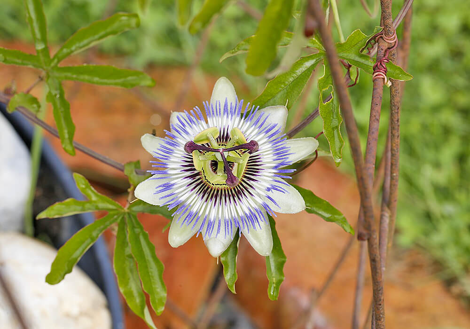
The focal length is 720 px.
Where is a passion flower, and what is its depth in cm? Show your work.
Pixel: (224, 171)
Opposite edges: (168, 233), (286, 118)
Span in the image = sqrt((286 - 168)^2 + (233 - 118)^2) = 165 px
Actual span: about 6.8 cm
Distance from the camera = focal length * actual span / span in the image = 720 * 6.8 / 165 = 29.7 cm
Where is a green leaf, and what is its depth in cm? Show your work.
Pixel: (104, 76)
Opposite edges: (53, 70), (154, 82)
Span in the image = sqrt((154 - 53)^2 + (82 - 70)^2) = 102 px
Actual span: about 4.5 cm
Distance from the camera = focal length * actual span / span in the image = 720 * 4.5 / 102 = 31.8 cm
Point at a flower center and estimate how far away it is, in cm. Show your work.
Pixel: (221, 155)
Opposite edges: (184, 148), (247, 160)
Span in the image = sqrt((247 - 184)^2 + (160 - 148)^2) = 64 px
Actual span: about 2.6 cm
Distance from the camera = focal length * actual span / span in the image = 720 * 2.6 / 64 = 29.2 cm
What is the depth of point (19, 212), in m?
0.454
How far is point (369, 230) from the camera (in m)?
0.255
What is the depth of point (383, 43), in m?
0.273
